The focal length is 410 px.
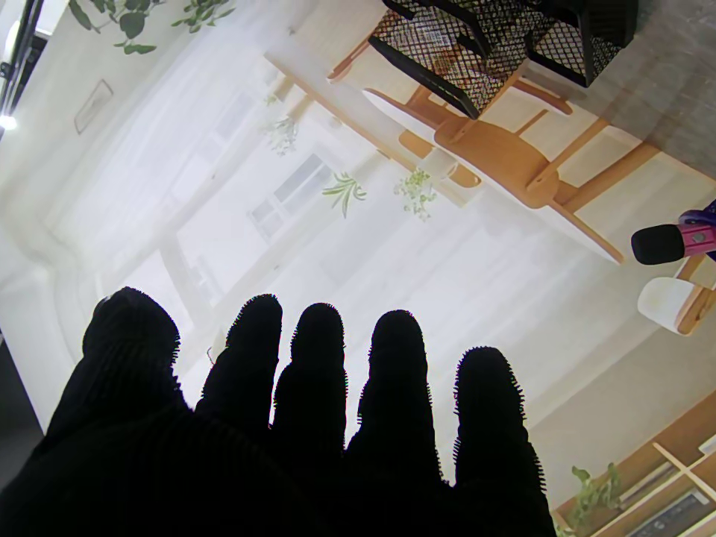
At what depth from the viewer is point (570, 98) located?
50.0 cm

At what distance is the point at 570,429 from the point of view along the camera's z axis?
430 millimetres

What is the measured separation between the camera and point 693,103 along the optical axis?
13.19 inches

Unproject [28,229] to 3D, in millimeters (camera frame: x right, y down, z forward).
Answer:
(-825, -99, 921)

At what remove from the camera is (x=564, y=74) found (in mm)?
317

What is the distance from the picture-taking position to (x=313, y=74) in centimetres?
70.2

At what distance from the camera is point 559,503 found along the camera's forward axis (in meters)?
0.42

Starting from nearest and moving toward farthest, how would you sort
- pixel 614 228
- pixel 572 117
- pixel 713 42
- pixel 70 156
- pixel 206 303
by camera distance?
pixel 713 42
pixel 614 228
pixel 572 117
pixel 206 303
pixel 70 156

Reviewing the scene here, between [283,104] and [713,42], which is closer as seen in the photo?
[713,42]

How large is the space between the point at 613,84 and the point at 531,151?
122 mm

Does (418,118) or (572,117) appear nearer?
(572,117)

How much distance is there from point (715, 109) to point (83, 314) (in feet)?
3.22

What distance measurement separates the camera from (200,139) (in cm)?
77.7

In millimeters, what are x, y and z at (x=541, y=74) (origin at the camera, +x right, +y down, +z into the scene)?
(204, -220, 494)

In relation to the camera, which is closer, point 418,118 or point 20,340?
point 418,118

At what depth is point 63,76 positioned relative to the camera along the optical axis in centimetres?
93.7

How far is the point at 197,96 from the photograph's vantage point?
790 millimetres

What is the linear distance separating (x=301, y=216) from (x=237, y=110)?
0.29m

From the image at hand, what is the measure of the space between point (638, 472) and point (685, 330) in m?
0.14

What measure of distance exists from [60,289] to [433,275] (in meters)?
0.83

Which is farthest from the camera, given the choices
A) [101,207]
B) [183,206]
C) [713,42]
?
[101,207]

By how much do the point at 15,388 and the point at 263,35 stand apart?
3.04 m

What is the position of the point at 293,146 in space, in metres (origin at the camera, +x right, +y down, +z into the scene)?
(-0.112, -0.208, 0.690)
